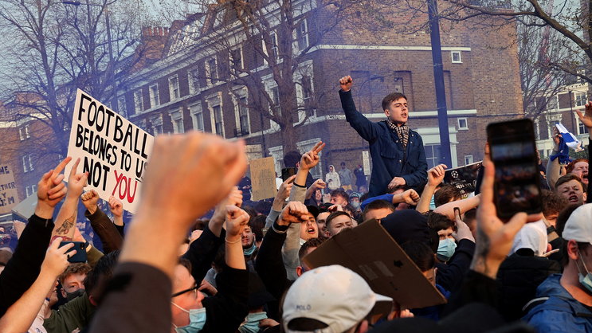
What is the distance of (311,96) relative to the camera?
3358 centimetres

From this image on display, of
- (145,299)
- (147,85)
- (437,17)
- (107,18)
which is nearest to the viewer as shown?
(145,299)

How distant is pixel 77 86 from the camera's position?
3719 centimetres

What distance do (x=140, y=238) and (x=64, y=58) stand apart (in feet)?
125

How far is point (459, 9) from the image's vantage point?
54.6 ft

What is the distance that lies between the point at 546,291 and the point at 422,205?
3.00m

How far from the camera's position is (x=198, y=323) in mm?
3847

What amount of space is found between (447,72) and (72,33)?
2132 cm

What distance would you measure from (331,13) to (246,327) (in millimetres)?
25213

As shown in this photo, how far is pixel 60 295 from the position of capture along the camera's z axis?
6.60m

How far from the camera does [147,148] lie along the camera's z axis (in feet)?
25.3

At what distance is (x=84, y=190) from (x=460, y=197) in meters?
3.70

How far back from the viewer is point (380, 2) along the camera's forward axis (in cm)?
2086

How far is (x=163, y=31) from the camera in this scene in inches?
1271

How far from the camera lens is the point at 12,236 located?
71.5 ft

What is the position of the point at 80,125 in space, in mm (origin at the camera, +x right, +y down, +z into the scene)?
(-1999, -381, 7410)

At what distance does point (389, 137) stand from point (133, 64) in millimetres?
30273

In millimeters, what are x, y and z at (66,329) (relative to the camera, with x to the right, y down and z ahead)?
(-1400, 995, 4846)

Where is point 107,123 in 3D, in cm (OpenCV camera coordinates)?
(-179, -40, 756)

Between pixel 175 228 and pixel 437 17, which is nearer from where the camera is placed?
pixel 175 228

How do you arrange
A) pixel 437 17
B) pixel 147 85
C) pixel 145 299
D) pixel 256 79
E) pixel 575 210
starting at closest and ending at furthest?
pixel 145 299
pixel 575 210
pixel 437 17
pixel 256 79
pixel 147 85

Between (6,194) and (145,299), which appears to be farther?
(6,194)

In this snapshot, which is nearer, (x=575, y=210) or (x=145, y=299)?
(x=145, y=299)
